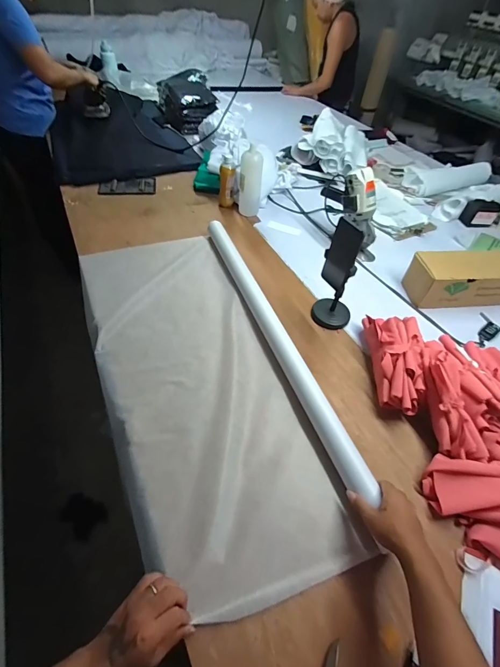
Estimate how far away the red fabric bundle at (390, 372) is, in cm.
75.4
